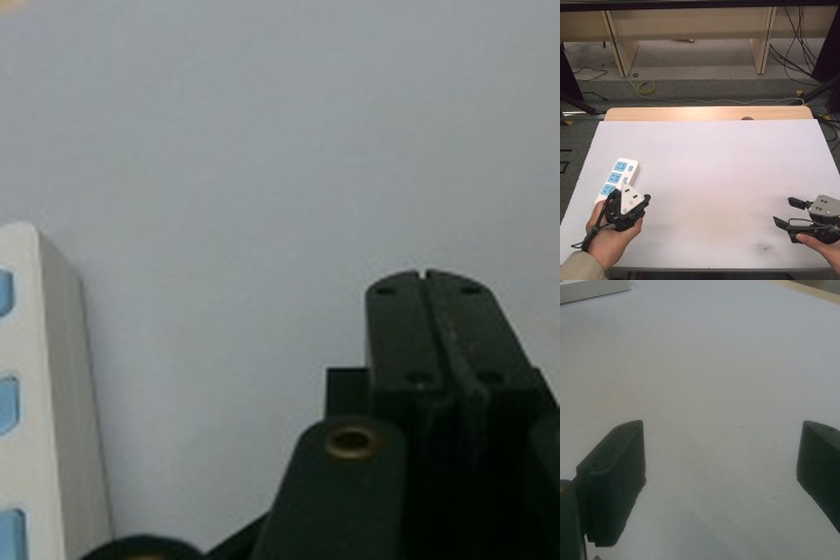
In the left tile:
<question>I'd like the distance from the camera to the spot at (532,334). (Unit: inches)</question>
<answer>7.9 in</answer>
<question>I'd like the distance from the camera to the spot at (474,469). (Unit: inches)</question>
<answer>3.0 in</answer>
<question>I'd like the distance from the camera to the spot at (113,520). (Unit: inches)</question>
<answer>8.3 in</answer>
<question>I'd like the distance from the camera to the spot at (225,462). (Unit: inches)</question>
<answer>8.2 in</answer>
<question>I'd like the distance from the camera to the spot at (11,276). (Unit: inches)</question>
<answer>9.3 in</answer>
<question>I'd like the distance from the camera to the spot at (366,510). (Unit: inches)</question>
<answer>2.4 in</answer>
